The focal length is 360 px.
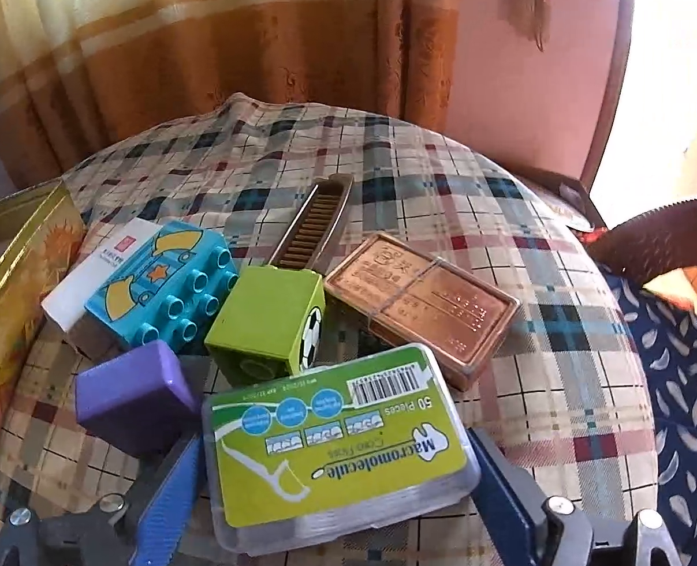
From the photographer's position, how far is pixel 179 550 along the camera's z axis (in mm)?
84

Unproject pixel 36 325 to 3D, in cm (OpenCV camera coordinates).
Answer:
(-19.0, 1.7, 15.3)

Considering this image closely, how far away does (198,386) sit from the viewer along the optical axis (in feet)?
0.43

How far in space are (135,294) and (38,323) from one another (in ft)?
0.35

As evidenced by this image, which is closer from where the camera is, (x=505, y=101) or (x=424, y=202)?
(x=424, y=202)

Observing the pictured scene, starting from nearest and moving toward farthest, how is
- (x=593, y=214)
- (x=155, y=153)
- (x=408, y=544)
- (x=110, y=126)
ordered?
(x=408, y=544) < (x=155, y=153) < (x=110, y=126) < (x=593, y=214)

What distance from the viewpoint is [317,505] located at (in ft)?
0.26

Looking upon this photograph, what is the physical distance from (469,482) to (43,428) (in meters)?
0.18

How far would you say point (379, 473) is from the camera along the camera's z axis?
8.3 cm

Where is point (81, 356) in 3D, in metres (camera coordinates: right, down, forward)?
(-0.137, 0.033, 0.141)

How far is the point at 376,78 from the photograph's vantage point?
51.3cm

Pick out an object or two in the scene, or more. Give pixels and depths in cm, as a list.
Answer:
- white box [99, 272]: 14.6 cm
- blue studded block [163, 289]: 12.8 cm
- copper bar [422, 301]: 13.2 cm
- comb [319, 220]: 17.8 cm
- purple box [134, 393]: 8.8 cm
- green block [272, 324]: 11.3 cm

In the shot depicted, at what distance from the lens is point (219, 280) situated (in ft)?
0.50

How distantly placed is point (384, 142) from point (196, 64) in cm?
45.1

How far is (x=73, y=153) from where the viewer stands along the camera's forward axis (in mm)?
545

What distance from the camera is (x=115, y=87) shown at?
465 millimetres

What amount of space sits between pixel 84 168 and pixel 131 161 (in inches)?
3.07

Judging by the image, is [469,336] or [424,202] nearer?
[469,336]
